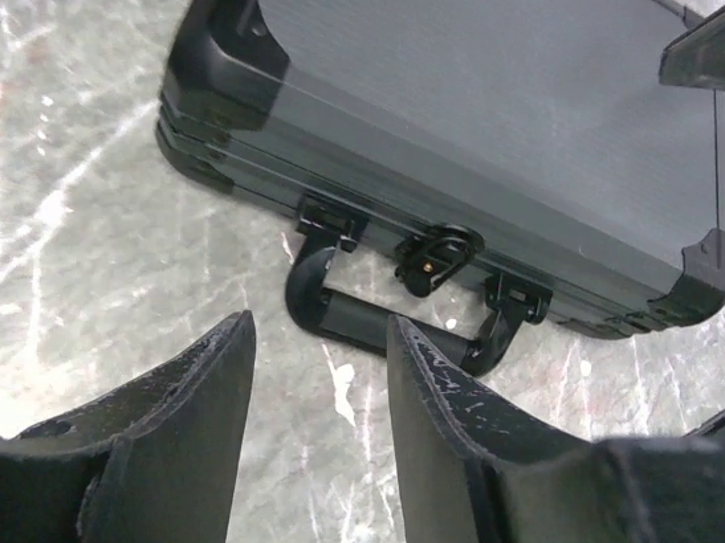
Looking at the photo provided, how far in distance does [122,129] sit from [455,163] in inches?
7.24

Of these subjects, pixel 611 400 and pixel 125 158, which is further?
pixel 611 400

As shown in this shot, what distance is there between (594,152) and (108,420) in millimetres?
286

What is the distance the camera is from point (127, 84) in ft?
1.042

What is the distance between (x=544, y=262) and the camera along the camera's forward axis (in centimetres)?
29.4

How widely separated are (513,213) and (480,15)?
0.108m

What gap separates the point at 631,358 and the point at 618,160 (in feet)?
0.551

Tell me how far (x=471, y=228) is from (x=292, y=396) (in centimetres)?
13.0

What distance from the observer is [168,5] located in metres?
0.341

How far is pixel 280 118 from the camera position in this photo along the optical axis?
0.241 metres

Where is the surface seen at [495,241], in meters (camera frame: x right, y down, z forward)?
(0.066, -0.015, 0.288)

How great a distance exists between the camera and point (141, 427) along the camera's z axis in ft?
0.245

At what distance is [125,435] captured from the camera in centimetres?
7.1

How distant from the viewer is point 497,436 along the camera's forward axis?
2.90 inches

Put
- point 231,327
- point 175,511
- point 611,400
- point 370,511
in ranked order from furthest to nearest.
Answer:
point 611,400 > point 370,511 > point 231,327 > point 175,511

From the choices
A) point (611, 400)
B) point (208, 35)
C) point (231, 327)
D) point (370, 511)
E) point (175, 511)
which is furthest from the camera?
point (611, 400)

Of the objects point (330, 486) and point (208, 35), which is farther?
point (330, 486)

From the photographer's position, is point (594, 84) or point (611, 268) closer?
point (611, 268)

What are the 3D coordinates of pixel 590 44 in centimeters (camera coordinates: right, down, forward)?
(13.0, -13.0, 32.6)

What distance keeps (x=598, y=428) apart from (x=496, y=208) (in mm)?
198

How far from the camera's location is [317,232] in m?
0.297

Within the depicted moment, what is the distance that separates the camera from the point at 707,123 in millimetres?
350

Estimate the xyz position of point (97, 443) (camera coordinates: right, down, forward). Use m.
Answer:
(-0.031, 0.020, 0.066)
